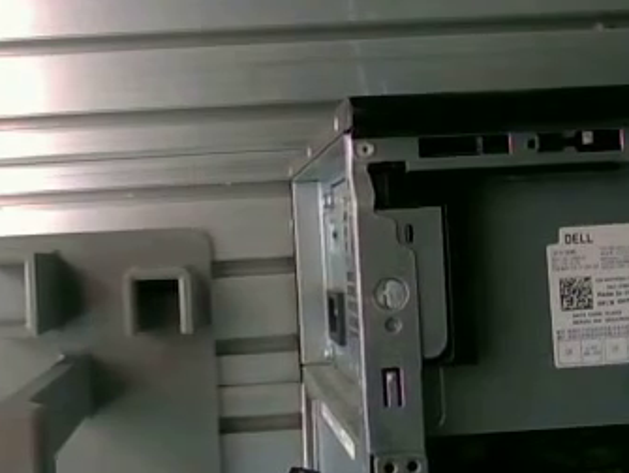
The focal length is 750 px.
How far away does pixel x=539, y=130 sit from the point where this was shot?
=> 22.5 centimetres.
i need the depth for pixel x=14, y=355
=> 35.6 centimetres.
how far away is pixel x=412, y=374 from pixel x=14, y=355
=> 22.6 centimetres.
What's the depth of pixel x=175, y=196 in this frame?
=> 37.7 centimetres.
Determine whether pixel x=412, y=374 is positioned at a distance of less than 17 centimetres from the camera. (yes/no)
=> No.
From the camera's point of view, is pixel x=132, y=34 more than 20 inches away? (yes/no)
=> No.
